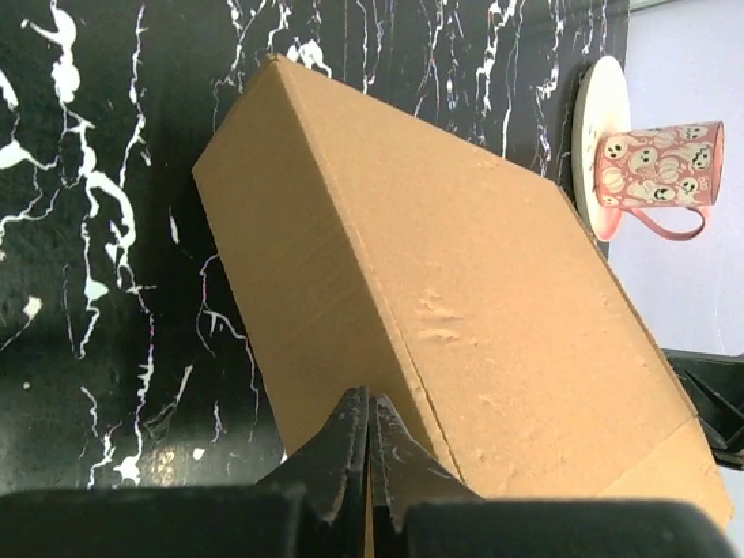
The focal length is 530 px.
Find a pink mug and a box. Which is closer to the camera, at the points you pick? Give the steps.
Pink mug: at (665, 166), depth ≈ 55.7 cm
Box: at (399, 261), depth ≈ 16.8 cm
Compare the depths: 16.8 < 55.7
Answer: box
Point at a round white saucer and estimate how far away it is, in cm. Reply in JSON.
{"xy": [601, 115], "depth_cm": 60.3}
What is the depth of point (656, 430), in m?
0.259
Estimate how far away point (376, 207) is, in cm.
17.4
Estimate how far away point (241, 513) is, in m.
0.033
